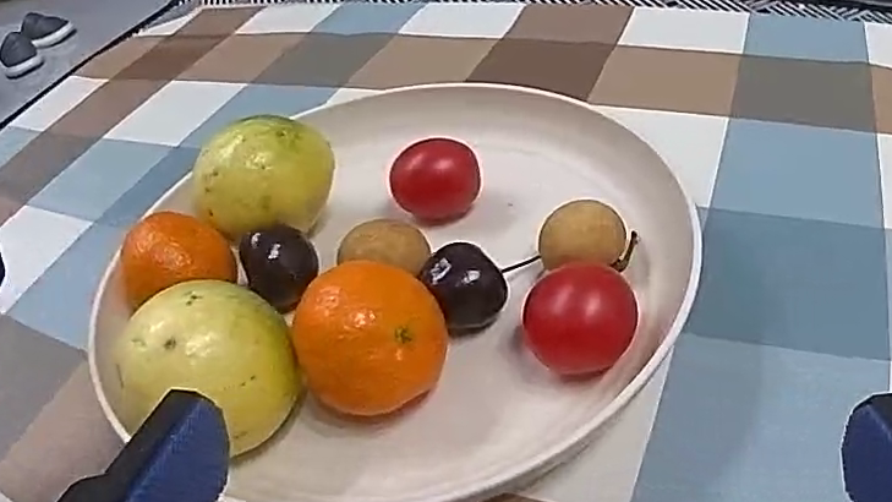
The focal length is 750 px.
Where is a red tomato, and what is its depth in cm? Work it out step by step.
Pixel: (578, 321)
Endpoints: (523, 321), (638, 321)
Apparent size = 638 - 523 = 115 px
Real size ≈ 3.1 cm
Depth = focal length * real size / apparent size = 750 * 3.1 / 115 = 20.2 cm
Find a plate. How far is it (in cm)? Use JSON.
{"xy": [497, 420], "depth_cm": 19.8}
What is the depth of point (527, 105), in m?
0.29
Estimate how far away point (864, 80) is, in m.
0.34
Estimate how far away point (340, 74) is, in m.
0.39
